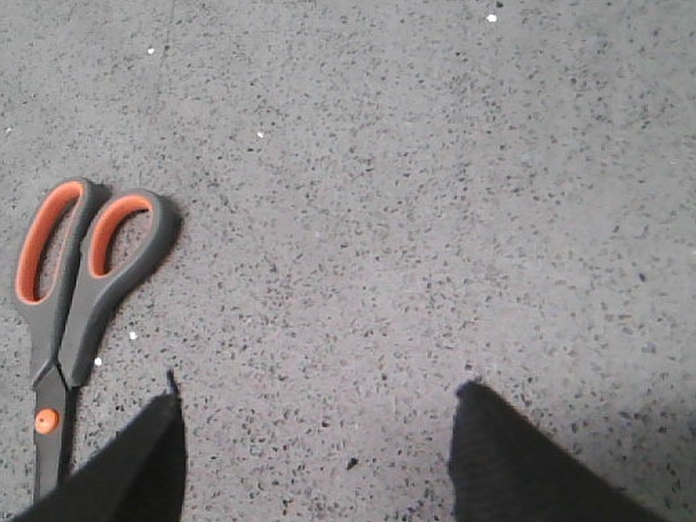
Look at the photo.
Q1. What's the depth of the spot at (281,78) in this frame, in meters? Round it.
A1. 0.33

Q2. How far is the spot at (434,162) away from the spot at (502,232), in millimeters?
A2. 46

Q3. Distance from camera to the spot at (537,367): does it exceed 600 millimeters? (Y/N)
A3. N

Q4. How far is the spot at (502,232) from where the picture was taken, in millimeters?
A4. 257

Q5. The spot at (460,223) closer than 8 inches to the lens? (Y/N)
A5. N

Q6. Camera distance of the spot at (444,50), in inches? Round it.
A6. 12

